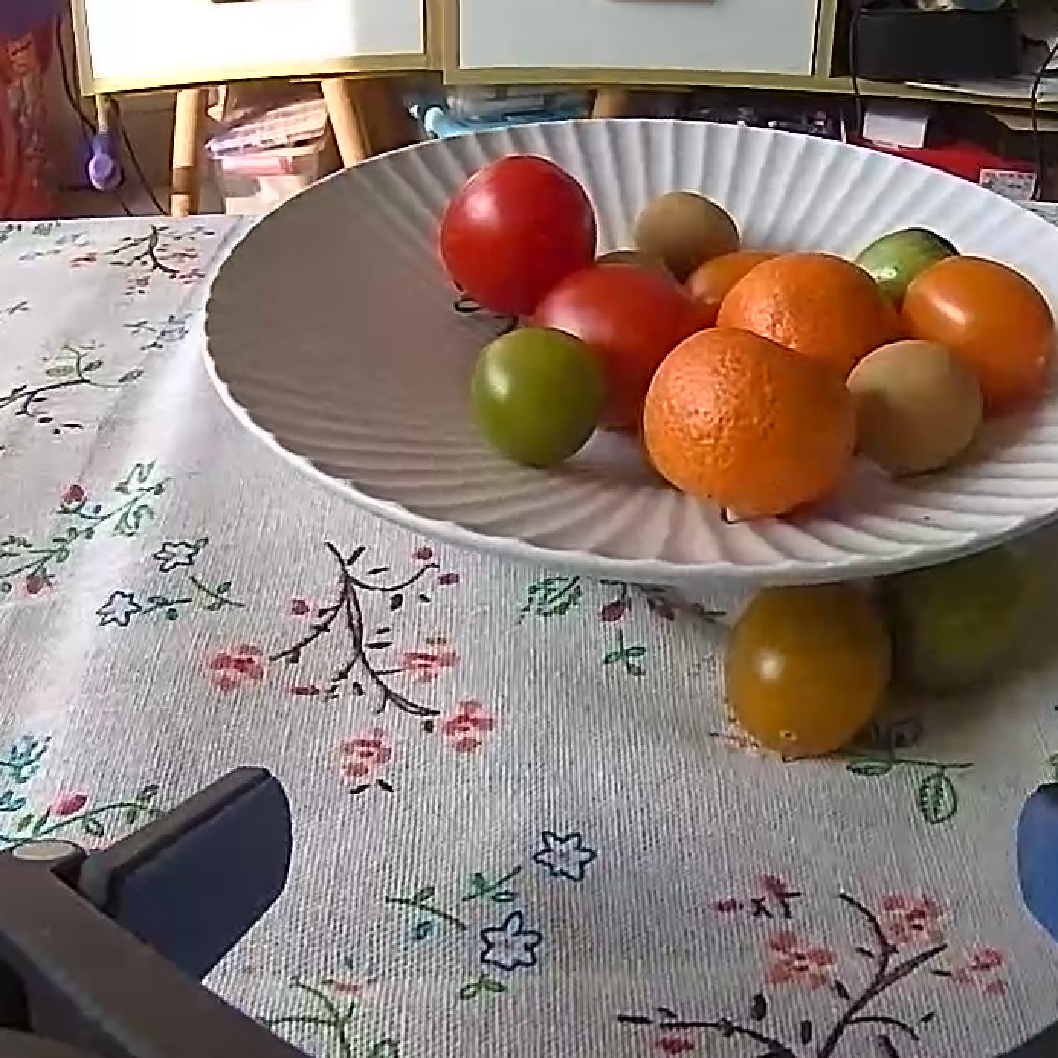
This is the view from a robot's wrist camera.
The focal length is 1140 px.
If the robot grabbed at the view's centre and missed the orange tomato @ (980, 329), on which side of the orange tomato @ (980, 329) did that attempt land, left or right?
left

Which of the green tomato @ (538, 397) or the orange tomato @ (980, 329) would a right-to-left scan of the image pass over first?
the orange tomato

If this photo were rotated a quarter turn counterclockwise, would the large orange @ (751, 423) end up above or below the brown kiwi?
below

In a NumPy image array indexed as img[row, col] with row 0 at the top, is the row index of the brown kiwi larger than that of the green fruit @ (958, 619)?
no

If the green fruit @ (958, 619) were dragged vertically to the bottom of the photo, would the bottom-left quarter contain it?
no

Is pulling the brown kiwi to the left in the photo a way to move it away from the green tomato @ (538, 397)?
no

